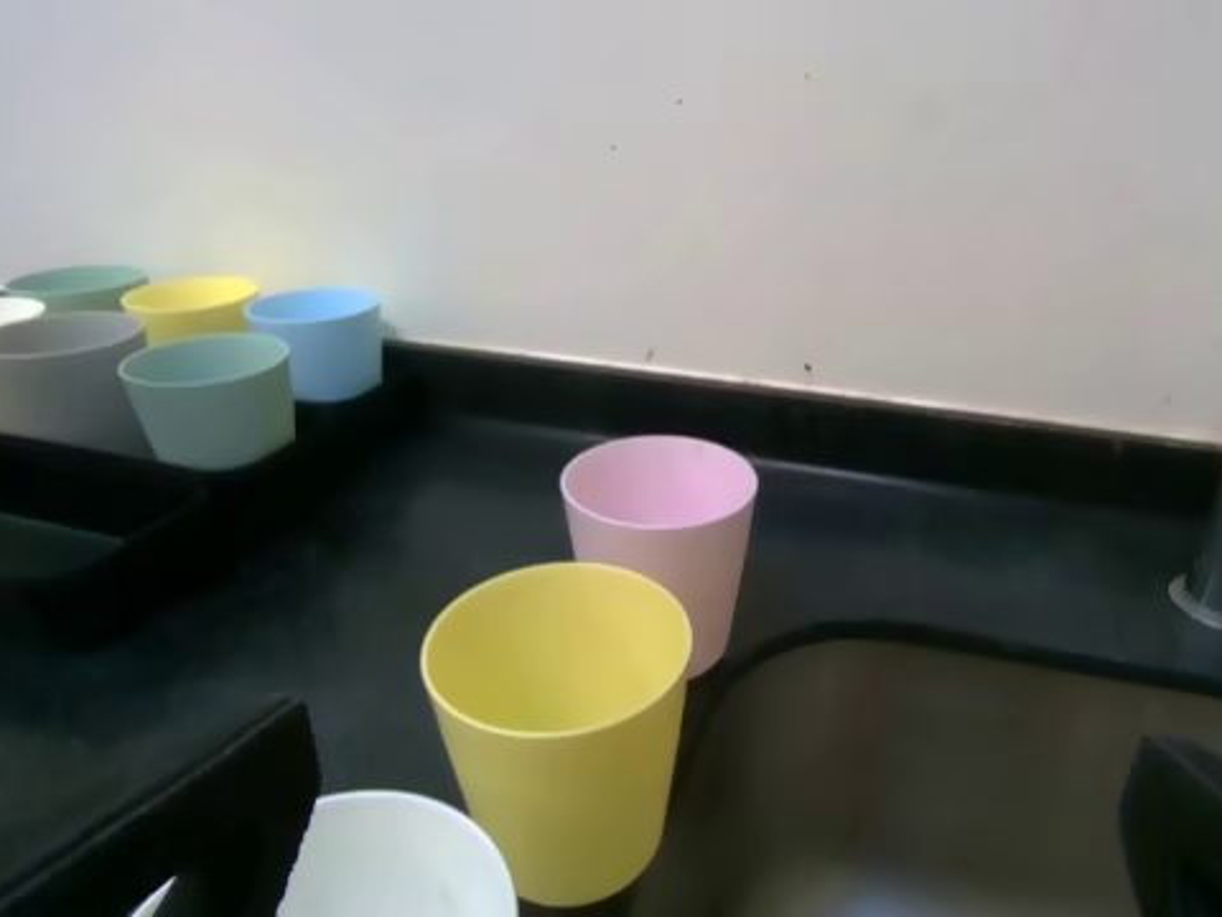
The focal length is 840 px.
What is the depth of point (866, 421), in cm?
48.9
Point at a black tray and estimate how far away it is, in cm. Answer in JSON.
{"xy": [64, 536], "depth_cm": 43.3}
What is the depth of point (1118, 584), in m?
0.406
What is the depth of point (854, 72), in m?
0.427
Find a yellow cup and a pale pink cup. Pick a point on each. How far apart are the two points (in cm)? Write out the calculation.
Yellow cup: at (556, 648), depth ~ 27.2 cm
Pale pink cup: at (658, 487), depth ~ 35.3 cm
Difference across the image ~ 5.7 cm
Depth difference = 35.3 - 27.2 = 8.1 cm
Straight-line distance = sqrt(difference across the image**2 + depth difference**2) = sqrt(5.7**2 + 8.1**2) = 9.9 cm
